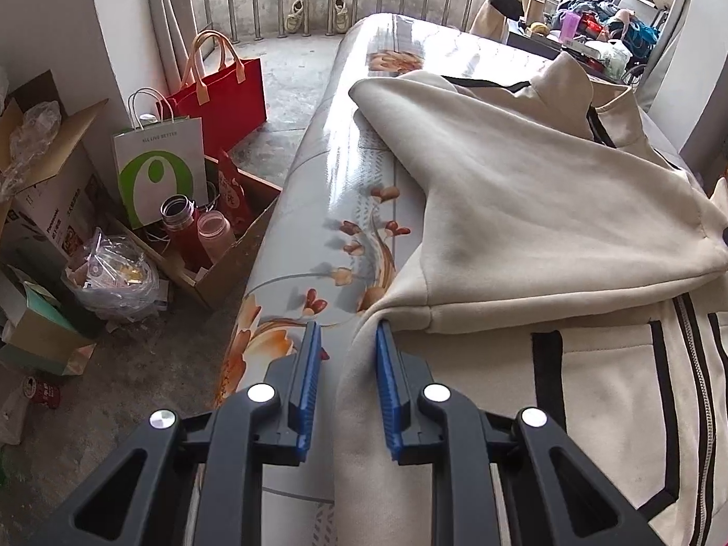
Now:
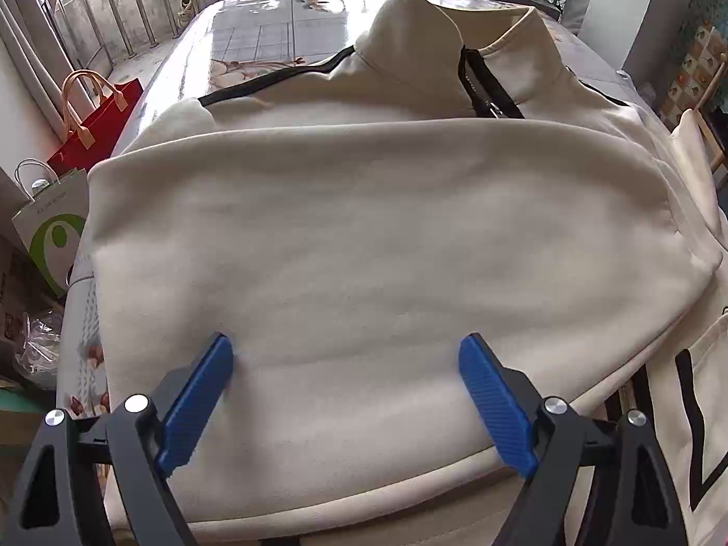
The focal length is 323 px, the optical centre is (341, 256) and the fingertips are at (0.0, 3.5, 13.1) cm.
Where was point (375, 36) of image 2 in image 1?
[547, 80]
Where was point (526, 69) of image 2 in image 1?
[622, 127]
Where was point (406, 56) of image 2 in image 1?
[565, 97]
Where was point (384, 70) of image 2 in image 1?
[549, 102]
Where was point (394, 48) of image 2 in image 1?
[559, 91]
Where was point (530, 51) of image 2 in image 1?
[626, 116]
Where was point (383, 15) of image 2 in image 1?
[554, 68]
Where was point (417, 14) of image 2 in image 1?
[574, 74]
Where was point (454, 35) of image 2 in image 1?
[590, 92]
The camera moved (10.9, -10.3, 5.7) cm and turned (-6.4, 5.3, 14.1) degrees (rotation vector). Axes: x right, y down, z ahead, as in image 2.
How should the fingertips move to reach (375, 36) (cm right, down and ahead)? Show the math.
Match in image 1: (547, 80)
Lens distortion: too large to triangulate
Depth by eye ~ 17.2 cm
Right of the camera ~ 2.2 cm
Down from the camera ~ -14.1 cm
Offset = (right, down, depth) - fingertips = (2.2, -14.1, 17.2) - (0.0, 3.5, 13.1) = (2.2, -17.6, 4.1) cm
Between the fingers? no
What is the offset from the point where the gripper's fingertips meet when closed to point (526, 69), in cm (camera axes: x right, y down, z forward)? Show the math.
Match in image 1: (622, 127)
Lens distortion: too large to triangulate
Depth by eye ~ 19.2 cm
Right of the camera ~ 14.6 cm
Down from the camera ~ -14.7 cm
Offset = (right, down, depth) - fingertips = (14.6, -14.7, 19.2) - (0.0, 3.5, 13.1) = (14.6, -18.2, 6.1) cm
Between the fingers? no
